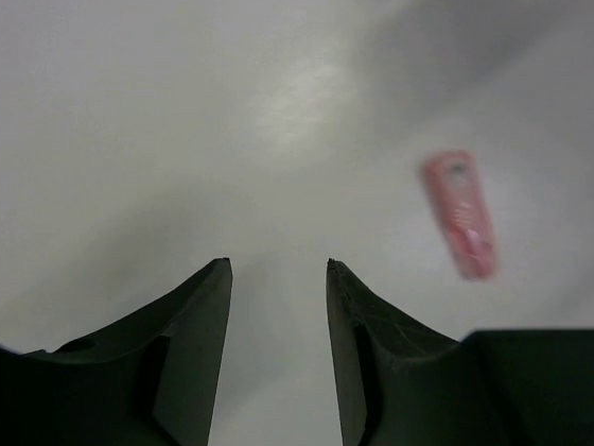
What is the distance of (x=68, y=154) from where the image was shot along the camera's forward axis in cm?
22.9

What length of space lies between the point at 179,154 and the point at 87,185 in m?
0.054

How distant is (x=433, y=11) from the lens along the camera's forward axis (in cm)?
24.8

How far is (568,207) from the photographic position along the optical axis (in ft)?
0.904

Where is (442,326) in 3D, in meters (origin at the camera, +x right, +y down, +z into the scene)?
(0.096, 0.068, 0.273)

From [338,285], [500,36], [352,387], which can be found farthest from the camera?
[500,36]

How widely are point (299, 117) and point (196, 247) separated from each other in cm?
9.8

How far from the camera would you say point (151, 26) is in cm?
22.7

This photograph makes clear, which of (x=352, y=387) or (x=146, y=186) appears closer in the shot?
(x=352, y=387)

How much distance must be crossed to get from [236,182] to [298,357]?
0.380 feet

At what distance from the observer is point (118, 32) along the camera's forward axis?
0.739 feet

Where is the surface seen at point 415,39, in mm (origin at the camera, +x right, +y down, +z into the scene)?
(71, -110, 248)

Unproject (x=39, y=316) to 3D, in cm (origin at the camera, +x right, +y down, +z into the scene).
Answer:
(-14.8, 5.4, 23.7)

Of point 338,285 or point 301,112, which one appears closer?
point 338,285

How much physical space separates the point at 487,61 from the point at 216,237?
0.651 feet

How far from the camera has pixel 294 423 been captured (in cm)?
26.7

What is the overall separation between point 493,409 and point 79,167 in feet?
0.802

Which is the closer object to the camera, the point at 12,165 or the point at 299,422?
the point at 12,165

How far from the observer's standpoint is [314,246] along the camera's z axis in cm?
25.5

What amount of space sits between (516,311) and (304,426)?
159 mm

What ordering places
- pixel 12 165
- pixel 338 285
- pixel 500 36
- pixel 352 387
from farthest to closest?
pixel 500 36 → pixel 12 165 → pixel 338 285 → pixel 352 387

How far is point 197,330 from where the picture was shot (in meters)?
0.106

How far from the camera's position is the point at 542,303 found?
11.07 inches
